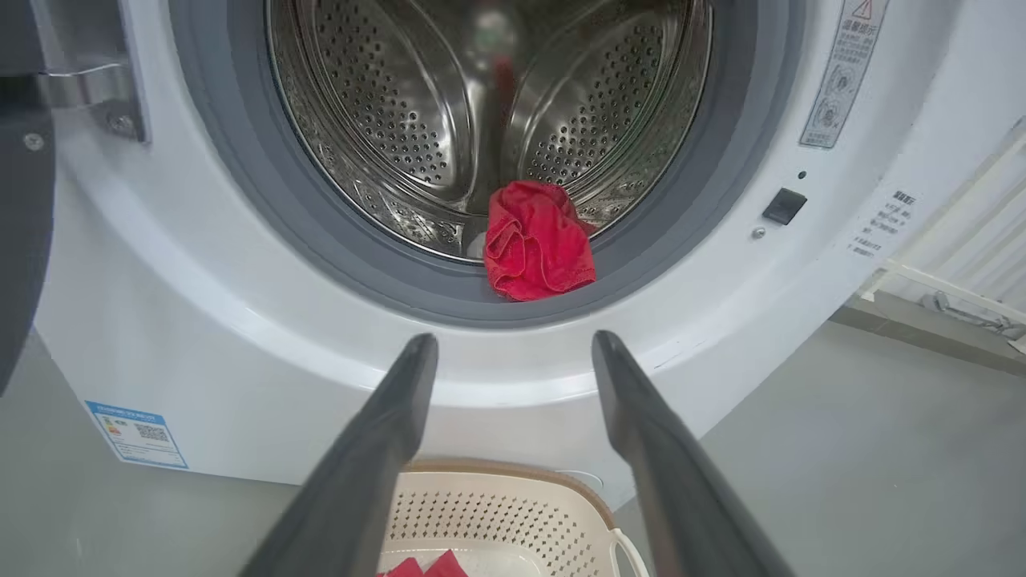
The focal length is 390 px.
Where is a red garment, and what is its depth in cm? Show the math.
Location: (538, 240)
Edges: (485, 243), (589, 236)
Size in the image = √((589 − 485)² + (243 − 236)²) = 104 px
Physical size ≈ 9.3 cm
Depth = focal length × physical size / size in the image = 390 × 9.3 / 104 = 34.9 cm
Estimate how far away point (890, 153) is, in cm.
23.0
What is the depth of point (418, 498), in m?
0.414
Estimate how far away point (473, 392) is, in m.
0.361
